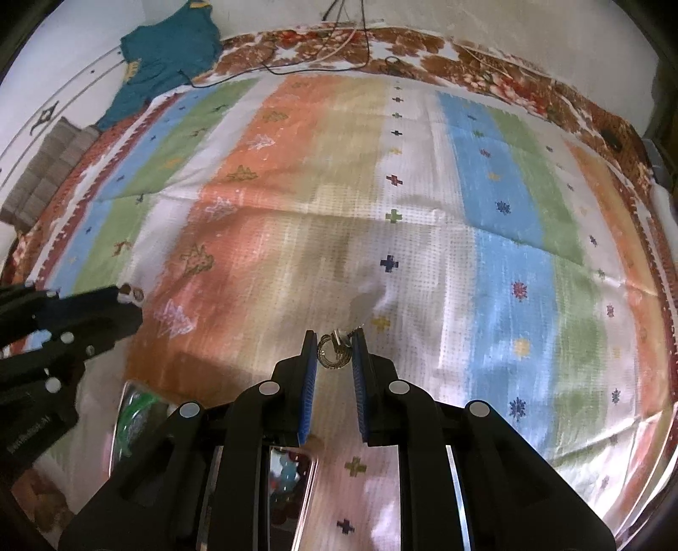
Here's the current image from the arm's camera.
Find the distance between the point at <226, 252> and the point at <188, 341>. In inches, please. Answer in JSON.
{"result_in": 3.7}

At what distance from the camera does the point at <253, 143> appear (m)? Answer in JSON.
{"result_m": 0.325}

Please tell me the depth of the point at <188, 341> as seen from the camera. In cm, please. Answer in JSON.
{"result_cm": 20.4}

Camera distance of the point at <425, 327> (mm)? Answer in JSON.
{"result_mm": 205}

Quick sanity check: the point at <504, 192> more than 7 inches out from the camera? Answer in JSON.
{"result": true}

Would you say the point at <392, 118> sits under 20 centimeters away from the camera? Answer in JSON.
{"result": false}

